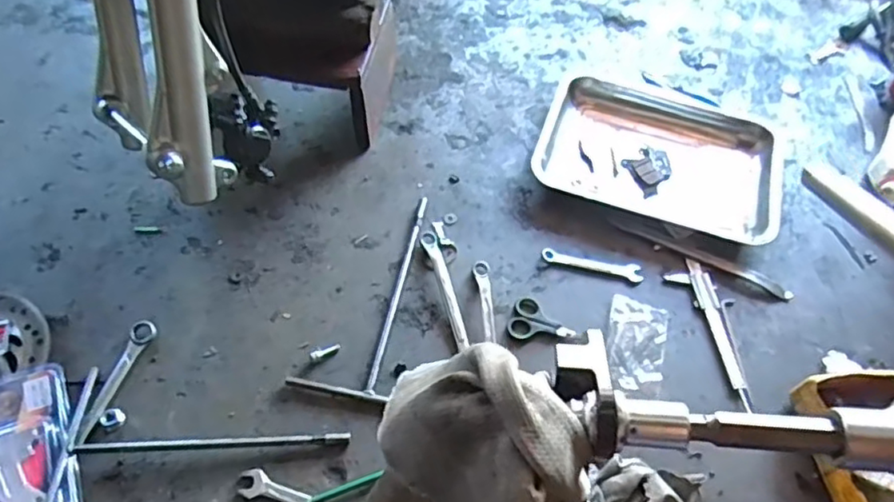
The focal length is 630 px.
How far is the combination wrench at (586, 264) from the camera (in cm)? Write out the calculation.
Edge pixels: (541, 252), (642, 276)
Actual span across the line of sight ≈ 14.3 cm
Span in pixels = √((642 - 541)² + (276 - 252)²) = 104 px
Depth = focal length · actual span / span in pixels = 630 · 14.3 / 104 = 86.6 cm
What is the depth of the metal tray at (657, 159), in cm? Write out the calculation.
Edge pixels: (543, 121), (782, 189)
Actual span across the line of sight ≈ 38.6 cm
Span in pixels = √((782 - 543)² + (189 - 121)²) = 248 px
Depth = focal length · actual span / span in pixels = 630 · 38.6 / 248 = 98.1 cm
